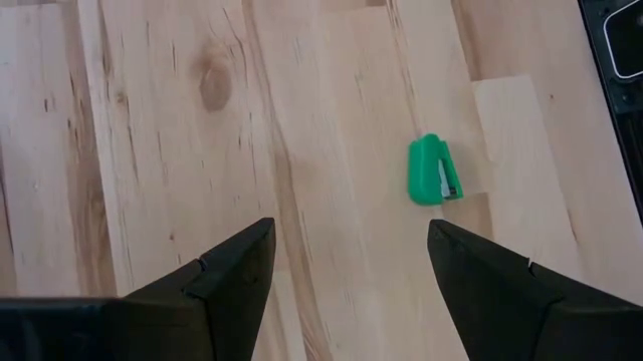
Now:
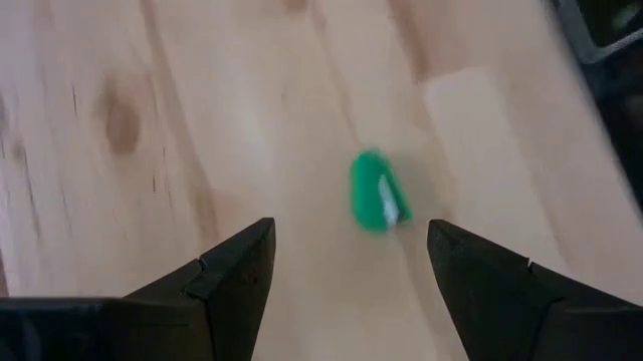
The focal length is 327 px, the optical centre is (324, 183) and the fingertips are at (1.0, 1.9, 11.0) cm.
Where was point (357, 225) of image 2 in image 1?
[410, 199]
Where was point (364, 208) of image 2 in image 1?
[423, 183]
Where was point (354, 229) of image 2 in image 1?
[408, 201]
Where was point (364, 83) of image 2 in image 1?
[427, 76]
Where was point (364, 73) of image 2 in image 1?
[428, 67]
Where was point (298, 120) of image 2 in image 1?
[369, 103]
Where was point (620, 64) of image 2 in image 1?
[634, 92]
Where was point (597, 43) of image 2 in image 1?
[621, 71]
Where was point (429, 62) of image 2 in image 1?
[484, 65]
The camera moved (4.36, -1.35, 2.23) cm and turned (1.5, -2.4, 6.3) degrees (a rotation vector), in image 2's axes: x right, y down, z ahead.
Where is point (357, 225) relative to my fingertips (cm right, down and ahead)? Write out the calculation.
In image 1: (410, 199)
Lens distortion: small
Without the rotation = (410, 199) rotated by (-1.5, 2.4, -6.3) degrees = (427, 197)
Shift in x = 427 − 357 = 70 px
Pixels from centre = 427 − 324 = 103 px
Depth = (focal length × move right − pixels from centre × move ahead) / shift = (327 × 4.36 − 103 × 2.23) / 70 = (1425.72 − 229.69) / 70 = 1196.03 / 70 = 17.1 cm
Right of the camera = (x − centre x) × depth / focal length = (357 − 324) × 17.1 / 327 = 1.7 cm
Down from the camera = (y − centre y) × depth / focal length = (225 − 183) × 17.1 / 327 = 2.2 cm
From the fingertips = (right, down, depth) − fingertips = (1.7, 2.2, 17.1) − (1.0, 1.9, 11.0) = (0.7, 0.3, 6.1) cm
Between the fingers? no
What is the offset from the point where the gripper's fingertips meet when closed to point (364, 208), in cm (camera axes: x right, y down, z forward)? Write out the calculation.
In image 1: (423, 183)
Lens distortion: small
Without the rotation = (423, 183) rotated by (-1.5, 2.4, -6.3) degrees = (438, 180)
Shift in x = 438 − 364 = 74 px
Pixels from centre = 438 − 324 = 114 px
Depth = (focal length × move right − pixels from centre × move ahead) / shift = (327 × 4.36 − 114 × 2.23) / 74 = (1425.72 − 254.22) / 74 = 1171.5 / 74 = 15.8 cm
Right of the camera = (x − centre x) × depth / focal length = (364 − 324) × 15.8 / 327 = 1.9 cm
Down from the camera = (y − centre y) × depth / focal length = (208 − 183) × 15.8 / 327 = 1.2 cm
From the fingertips = (right, down, depth) − fingertips = (1.9, 1.2, 15.8) − (1.0, 1.9, 11.0) = (0.9, -0.7, 4.8) cm
Between the fingers? no
